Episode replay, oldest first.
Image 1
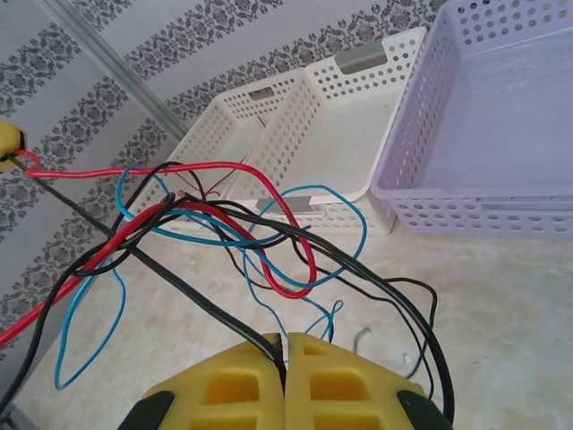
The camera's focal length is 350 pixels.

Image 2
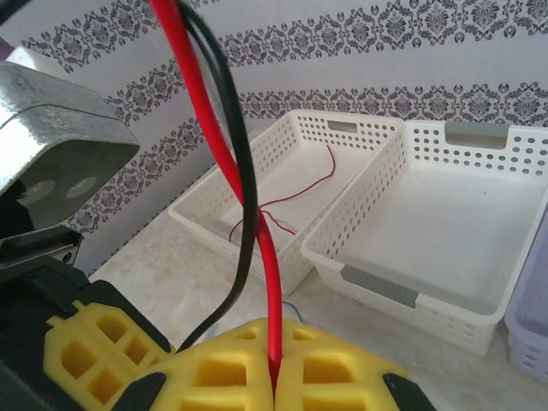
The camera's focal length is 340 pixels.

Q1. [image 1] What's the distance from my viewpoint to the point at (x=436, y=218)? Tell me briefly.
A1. 32.7 centimeters from the camera.

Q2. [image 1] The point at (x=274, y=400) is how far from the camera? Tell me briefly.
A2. 6.2 centimeters from the camera.

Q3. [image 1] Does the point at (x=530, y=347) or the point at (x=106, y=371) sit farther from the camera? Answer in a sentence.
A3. It's the point at (x=106, y=371).

